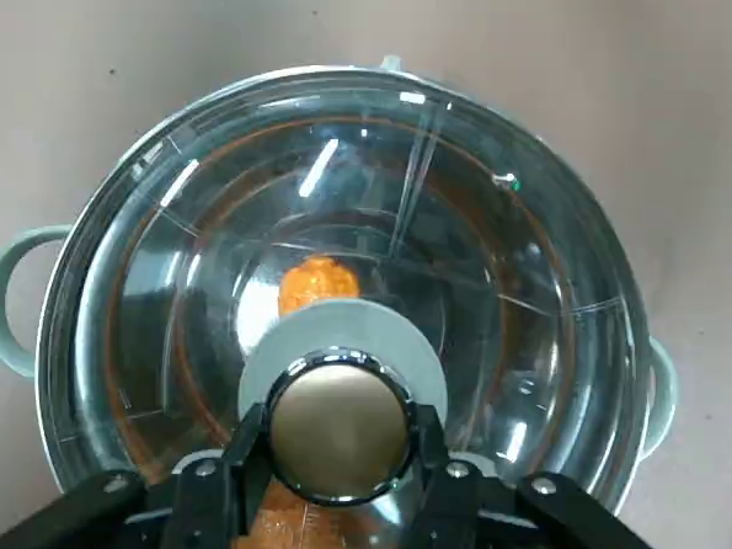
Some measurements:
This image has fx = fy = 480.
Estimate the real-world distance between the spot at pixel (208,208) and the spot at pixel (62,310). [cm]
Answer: about 7.3 cm
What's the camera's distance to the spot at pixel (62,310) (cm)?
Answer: about 19.2 cm
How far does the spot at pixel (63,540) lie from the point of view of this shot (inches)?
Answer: about 3.4 in
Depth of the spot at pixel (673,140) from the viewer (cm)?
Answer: about 34.1 cm
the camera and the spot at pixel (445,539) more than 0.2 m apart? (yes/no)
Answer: no
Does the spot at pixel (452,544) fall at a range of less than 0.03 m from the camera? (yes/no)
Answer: no
